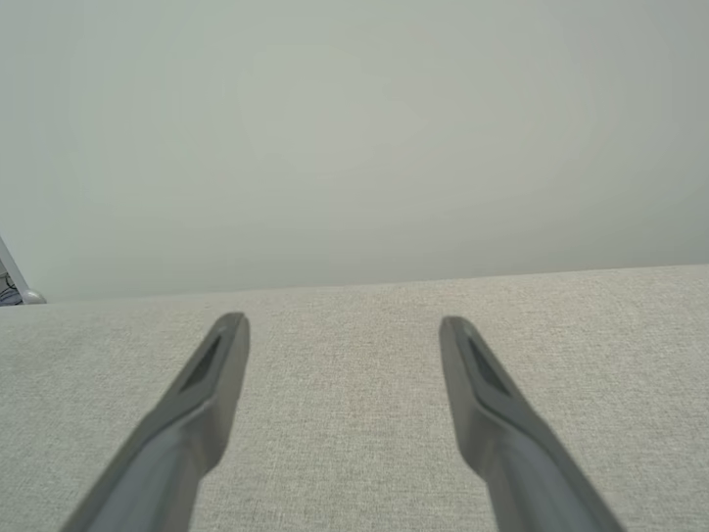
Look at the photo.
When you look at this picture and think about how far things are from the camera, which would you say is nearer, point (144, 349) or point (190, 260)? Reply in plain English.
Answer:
Point (144, 349) sits closer.
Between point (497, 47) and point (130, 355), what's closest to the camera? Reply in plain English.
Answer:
Point (130, 355).
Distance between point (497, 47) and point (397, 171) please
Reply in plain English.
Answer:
Close to 0.18 m.
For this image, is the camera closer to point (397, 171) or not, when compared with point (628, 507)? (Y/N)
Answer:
N
